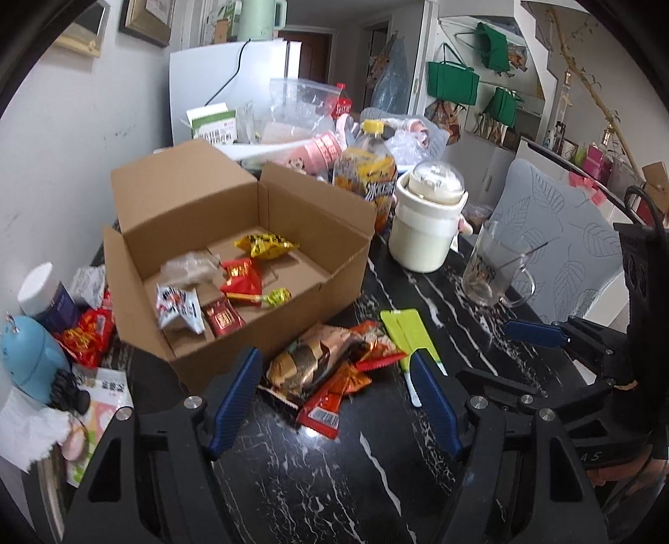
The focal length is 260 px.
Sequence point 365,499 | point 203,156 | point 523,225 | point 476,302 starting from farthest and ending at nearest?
point 523,225
point 203,156
point 476,302
point 365,499

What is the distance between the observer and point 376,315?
31.5 centimetres

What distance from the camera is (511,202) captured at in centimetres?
57.3

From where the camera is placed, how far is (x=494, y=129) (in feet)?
5.79

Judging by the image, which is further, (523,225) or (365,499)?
(523,225)

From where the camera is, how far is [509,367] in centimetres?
26.5

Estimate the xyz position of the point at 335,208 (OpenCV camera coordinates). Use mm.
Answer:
(4, -91, 304)

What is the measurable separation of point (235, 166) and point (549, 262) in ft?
2.49

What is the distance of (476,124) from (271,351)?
2612mm

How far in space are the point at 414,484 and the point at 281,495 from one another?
0.12m

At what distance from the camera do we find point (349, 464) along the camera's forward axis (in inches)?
7.22

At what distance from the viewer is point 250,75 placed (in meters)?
0.69

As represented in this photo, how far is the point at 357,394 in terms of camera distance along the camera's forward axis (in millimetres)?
237

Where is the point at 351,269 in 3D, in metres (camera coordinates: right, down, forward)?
(0.019, -0.014, 0.265)

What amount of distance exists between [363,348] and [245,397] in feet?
0.53

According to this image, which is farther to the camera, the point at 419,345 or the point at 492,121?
the point at 492,121

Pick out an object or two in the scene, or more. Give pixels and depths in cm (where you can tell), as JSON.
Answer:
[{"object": "open cardboard box", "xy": [347, 268], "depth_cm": 25.6}, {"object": "glass mug", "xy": [494, 268]}, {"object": "cream jar", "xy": [427, 226], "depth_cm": 31.6}, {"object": "yellow-capped drink bottle", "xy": [366, 176], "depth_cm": 34.3}, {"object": "white-capped jar", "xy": [46, 297]}]

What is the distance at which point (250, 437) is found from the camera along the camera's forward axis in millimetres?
192
